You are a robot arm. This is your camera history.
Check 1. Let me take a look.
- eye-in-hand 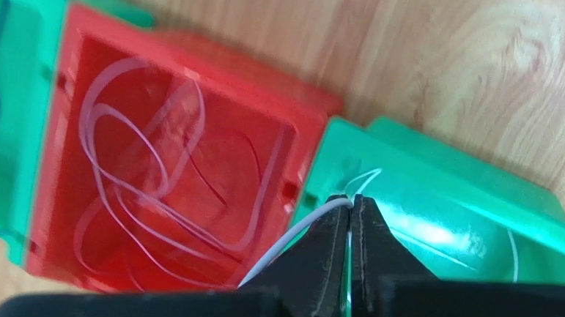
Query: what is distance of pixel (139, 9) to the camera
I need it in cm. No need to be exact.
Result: 28 cm.
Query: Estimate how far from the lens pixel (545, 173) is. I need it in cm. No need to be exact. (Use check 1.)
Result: 23 cm.
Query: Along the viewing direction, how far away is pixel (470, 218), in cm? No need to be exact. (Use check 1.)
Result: 24 cm.
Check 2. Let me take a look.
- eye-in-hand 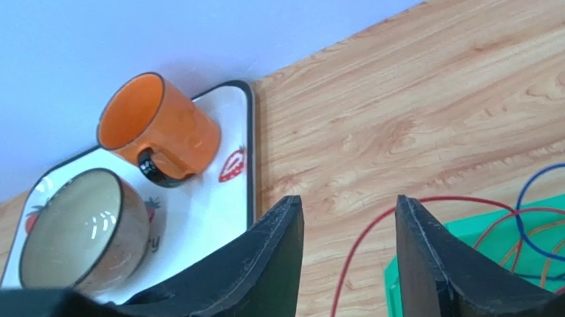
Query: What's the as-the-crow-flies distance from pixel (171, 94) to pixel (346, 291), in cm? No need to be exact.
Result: 25 cm.
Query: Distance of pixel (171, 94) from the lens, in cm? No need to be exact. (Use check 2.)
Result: 46 cm.
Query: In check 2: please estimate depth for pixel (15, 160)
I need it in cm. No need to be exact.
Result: 65 cm.
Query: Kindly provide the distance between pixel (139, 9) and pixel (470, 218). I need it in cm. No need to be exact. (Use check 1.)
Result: 22 cm.
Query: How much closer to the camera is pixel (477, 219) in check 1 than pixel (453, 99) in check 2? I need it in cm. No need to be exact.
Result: 13 cm.
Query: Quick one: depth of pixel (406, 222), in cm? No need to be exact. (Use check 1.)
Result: 26 cm.
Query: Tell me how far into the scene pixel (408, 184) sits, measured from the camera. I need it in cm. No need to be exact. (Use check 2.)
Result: 36 cm.
